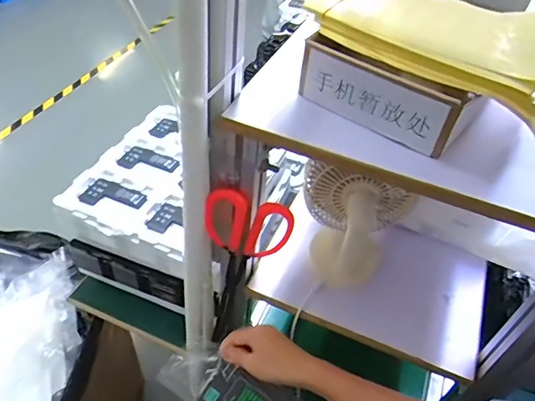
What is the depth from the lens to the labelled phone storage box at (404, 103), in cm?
46.7
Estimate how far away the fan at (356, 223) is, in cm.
63.0
